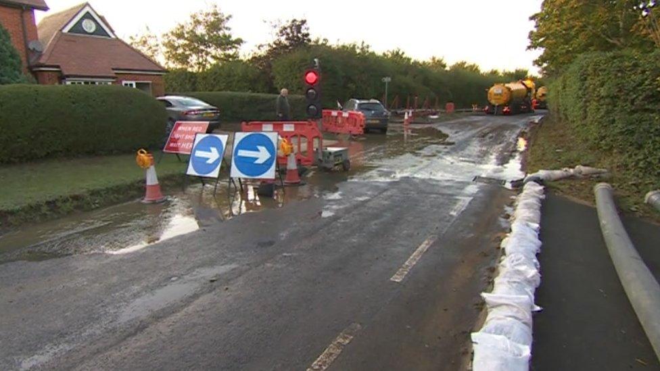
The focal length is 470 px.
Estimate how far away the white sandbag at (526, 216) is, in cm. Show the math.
Endpoints: (513, 214), (540, 216)
Actual size ≈ 38.4 cm
Apparent size = √((540 − 513)² + (216 − 214)²) = 27 px
Distance from the camera = focal length × actual size / apparent size = 470 × 38.4 / 27 = 668.4 cm
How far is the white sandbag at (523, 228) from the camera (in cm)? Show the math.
Endpoints: (511, 224), (539, 229)
Actual size ≈ 36.6 cm
Apparent size = √((539 − 511)² + (229 − 224)²) = 28 px
Distance from the camera = focal length × actual size / apparent size = 470 × 36.6 / 28 = 614.4 cm
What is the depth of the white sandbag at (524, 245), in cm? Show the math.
Endpoints: (504, 244), (539, 250)
Actual size ≈ 38.6 cm
Apparent size = √((539 − 504)² + (250 − 244)²) = 36 px
Distance from the camera = focal length × actual size / apparent size = 470 × 38.6 / 36 = 503.9 cm
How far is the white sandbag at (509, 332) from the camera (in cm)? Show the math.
Endpoints: (483, 325), (532, 339)
Actual size ≈ 35.8 cm
Apparent size = √((532 − 483)² + (339 − 325)²) = 51 px
Distance from the camera = focal length × actual size / apparent size = 470 × 35.8 / 51 = 329.9 cm
